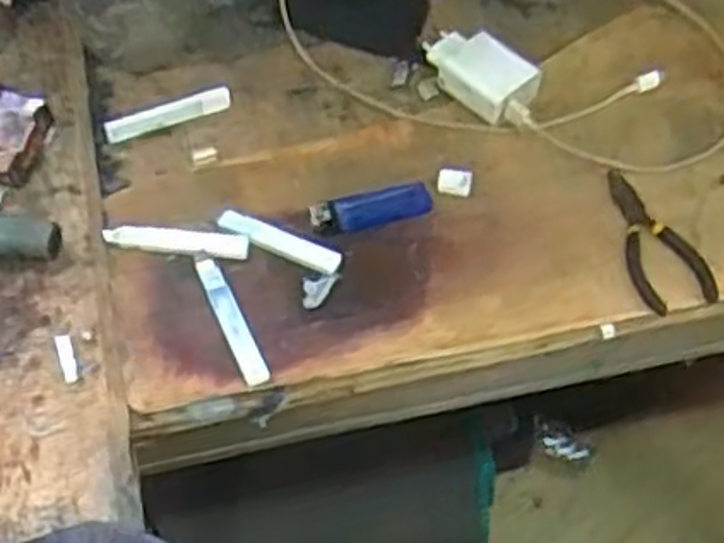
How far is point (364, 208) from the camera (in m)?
0.658
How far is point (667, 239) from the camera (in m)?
0.641
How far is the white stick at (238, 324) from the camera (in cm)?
61.2
